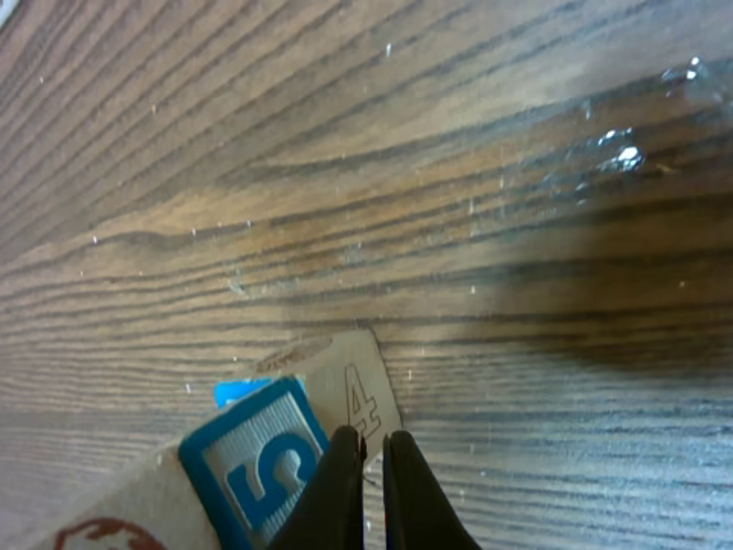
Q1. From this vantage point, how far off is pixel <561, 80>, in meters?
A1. 0.091 meters, roughly.

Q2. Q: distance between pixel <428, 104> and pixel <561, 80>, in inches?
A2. Around 1.1 inches.

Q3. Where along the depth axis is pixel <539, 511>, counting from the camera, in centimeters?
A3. Its depth is about 11.6 centimeters.

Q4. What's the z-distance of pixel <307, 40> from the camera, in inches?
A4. 4.7 inches or so.

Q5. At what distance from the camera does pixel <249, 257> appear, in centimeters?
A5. It's 14.6 centimeters away.

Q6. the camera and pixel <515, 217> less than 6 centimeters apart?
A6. no

